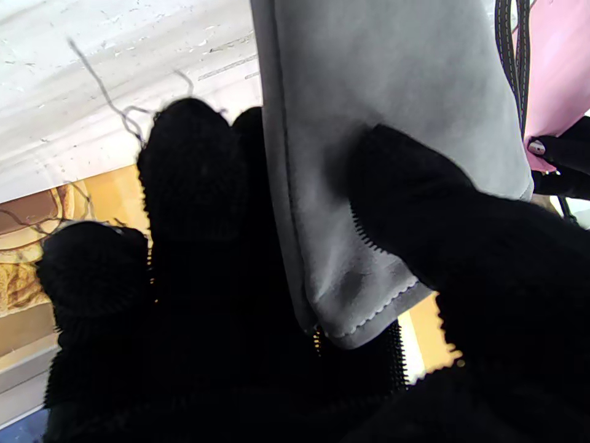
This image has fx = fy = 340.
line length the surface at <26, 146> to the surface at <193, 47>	186 millimetres
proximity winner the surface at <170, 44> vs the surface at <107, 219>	The surface at <170, 44>
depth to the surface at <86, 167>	417 millimetres
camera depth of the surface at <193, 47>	246 millimetres
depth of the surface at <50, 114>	252 millimetres
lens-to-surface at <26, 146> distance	287 millimetres
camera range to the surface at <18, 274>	399 millimetres
